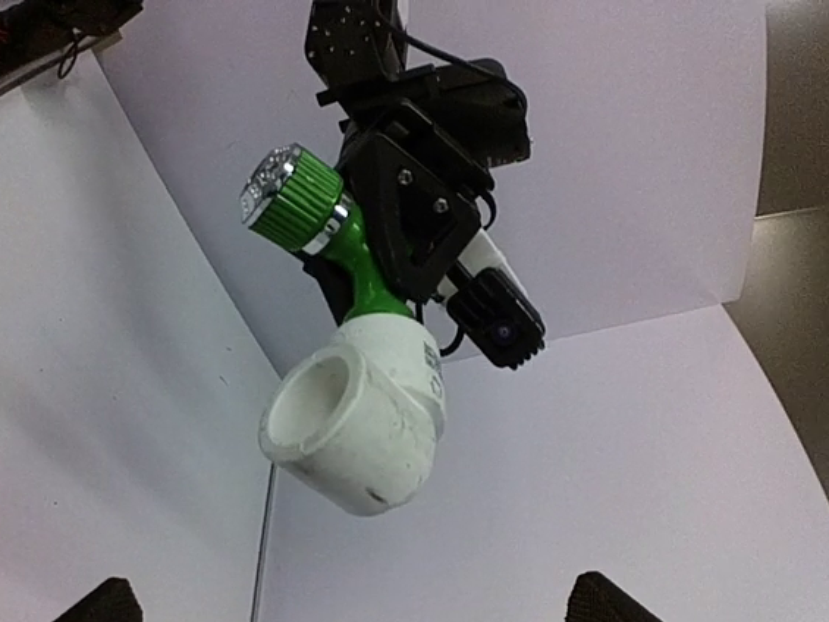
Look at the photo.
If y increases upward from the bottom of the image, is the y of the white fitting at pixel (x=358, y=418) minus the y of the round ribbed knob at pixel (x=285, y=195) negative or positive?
Negative
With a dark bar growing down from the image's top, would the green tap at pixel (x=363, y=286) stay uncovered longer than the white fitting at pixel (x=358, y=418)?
No
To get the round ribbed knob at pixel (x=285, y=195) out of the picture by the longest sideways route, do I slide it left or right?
Right
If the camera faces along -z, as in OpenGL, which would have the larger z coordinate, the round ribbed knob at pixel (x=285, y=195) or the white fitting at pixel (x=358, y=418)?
The white fitting
